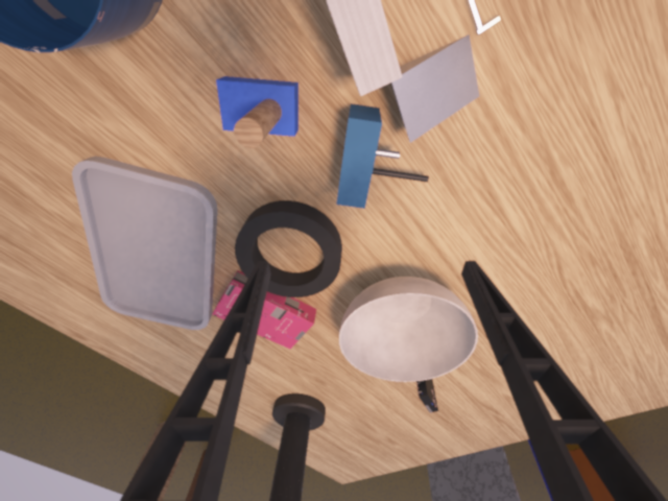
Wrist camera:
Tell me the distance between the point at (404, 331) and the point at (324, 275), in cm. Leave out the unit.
14.1

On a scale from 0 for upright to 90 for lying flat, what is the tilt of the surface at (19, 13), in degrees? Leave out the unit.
4

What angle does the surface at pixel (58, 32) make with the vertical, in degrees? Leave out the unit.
5

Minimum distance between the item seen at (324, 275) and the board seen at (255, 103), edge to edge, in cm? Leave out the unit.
6.9

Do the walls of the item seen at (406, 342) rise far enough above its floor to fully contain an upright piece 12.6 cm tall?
nope

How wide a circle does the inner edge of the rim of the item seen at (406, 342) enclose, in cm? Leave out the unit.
13.9

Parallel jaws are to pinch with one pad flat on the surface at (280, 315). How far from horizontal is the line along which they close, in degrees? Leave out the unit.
89

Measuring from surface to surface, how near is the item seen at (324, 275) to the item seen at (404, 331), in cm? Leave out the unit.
2.9

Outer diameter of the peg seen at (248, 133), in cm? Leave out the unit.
1.9

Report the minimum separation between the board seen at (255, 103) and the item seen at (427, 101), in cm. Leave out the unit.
7.1

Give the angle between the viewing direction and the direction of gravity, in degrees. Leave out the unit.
36

